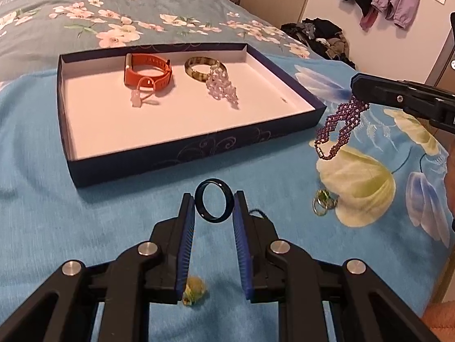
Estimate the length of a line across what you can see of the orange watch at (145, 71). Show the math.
Physical size ~ 5.8 cm
Edges: (124, 70), (172, 74)
Size in pixels = sqrt((172 - 124)**2 + (74 - 70)**2) = 48 px
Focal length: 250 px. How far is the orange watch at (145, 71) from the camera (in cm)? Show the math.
Depth = focal length * physical size / size in pixels = 250 * 5.8 / 48 = 30.2 cm
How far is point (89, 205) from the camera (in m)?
0.169
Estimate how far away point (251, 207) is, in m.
0.203
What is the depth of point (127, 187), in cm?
19.0
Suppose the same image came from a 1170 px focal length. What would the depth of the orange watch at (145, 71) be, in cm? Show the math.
Depth = focal length * physical size / size in pixels = 1170 * 5.8 / 48 = 141.4 cm
